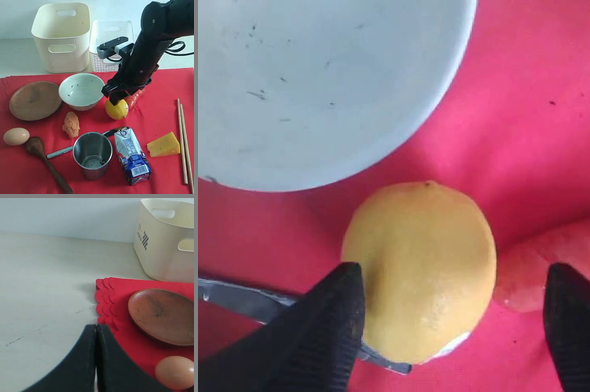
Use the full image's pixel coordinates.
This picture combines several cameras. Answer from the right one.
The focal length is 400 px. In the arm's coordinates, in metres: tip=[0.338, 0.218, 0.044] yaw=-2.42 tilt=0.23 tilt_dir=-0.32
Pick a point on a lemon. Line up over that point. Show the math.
Lemon: at (418, 270)
Where the gripper would land: (459, 284)
Offset right in the image ≈ -0.013 m
Offset up in the image ≈ 0.005 m
Image right, in the arm's axes = (cos(yaw), sin(yaw)) = (cos(-2.42), sin(-2.42)) = (-0.751, -0.661)
Image up, in the arm's axes = (-sin(yaw), cos(yaw)) = (0.661, -0.751)
Move = offset right × image right + offset up × image up = -0.013 × (-0.751, -0.661) + 0.005 × (0.661, -0.751) = (0.013, 0.005) m
Goal = tip + move = (0.338, 0.218) + (0.013, 0.005) = (0.351, 0.223) m
Length of the move = √(0.013² + 0.005²) = 0.014 m
Lined up already (within 0.02 m)? 0.014 < 0.02, so yes
